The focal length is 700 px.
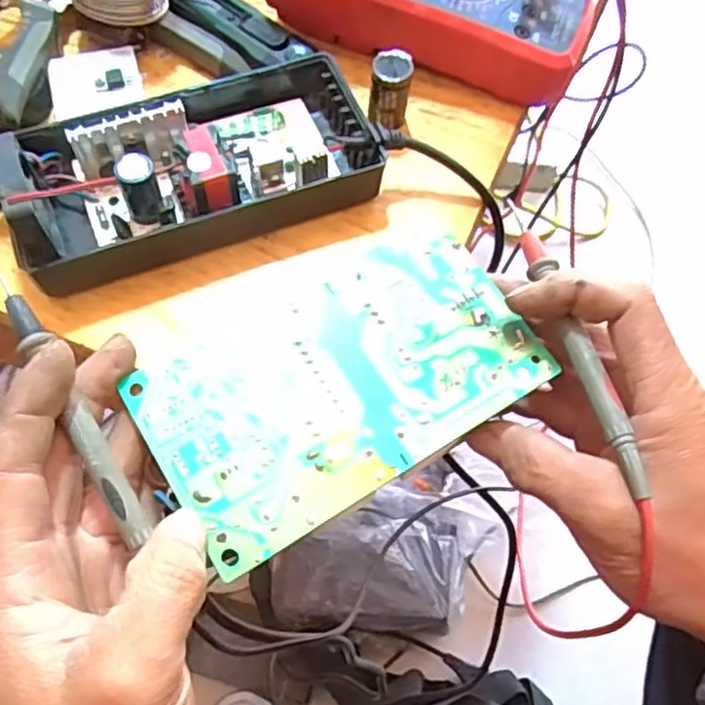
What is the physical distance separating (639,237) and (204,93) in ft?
2.71

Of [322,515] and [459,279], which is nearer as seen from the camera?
[322,515]

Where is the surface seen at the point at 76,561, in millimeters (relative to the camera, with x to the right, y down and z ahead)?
(-101, 76, 255)

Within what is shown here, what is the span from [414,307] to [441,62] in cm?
18.3

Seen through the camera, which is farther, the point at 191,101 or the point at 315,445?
the point at 191,101

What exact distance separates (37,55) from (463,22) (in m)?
0.23

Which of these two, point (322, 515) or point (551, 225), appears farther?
point (551, 225)

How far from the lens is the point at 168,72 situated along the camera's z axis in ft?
1.34

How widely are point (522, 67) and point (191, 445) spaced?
0.27 metres

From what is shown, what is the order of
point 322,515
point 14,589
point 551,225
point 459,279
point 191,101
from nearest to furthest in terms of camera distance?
1. point 14,589
2. point 322,515
3. point 459,279
4. point 191,101
5. point 551,225

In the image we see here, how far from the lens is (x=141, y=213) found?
0.34 meters

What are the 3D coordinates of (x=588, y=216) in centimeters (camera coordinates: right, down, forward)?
(36.0, -20.7, 106.9)

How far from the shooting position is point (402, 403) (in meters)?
0.28

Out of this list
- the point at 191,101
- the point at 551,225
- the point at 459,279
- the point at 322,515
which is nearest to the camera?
the point at 322,515

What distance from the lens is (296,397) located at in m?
0.28

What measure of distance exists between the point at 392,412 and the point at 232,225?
0.514 ft

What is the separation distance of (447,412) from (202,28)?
0.28 metres

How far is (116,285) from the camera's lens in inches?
13.67

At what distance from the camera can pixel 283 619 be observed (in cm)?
73.7

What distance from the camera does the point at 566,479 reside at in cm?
26.4

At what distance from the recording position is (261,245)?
358 mm

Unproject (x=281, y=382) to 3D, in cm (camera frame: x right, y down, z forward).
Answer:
(-2.8, 1.2, 28.2)

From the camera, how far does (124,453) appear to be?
0.903ft
